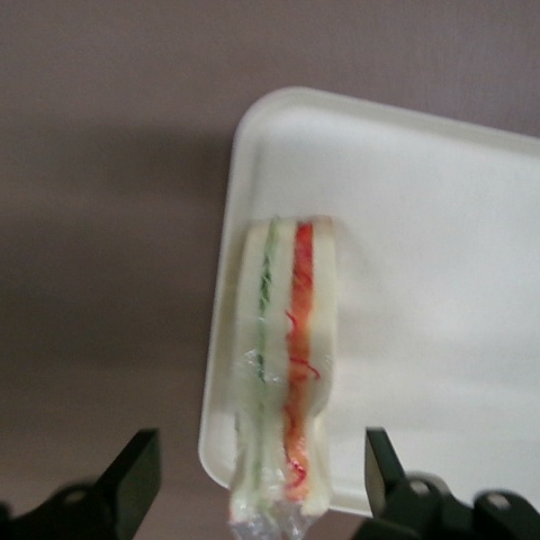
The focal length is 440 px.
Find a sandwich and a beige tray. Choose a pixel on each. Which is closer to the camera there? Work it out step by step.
Sandwich: pixel (285, 371), depth ≈ 19.8 cm
Beige tray: pixel (488, 293), depth ≈ 26.1 cm
Depths: 19.8 < 26.1
Answer: sandwich
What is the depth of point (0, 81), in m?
0.23
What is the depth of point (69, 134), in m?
0.24
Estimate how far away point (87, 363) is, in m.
0.28
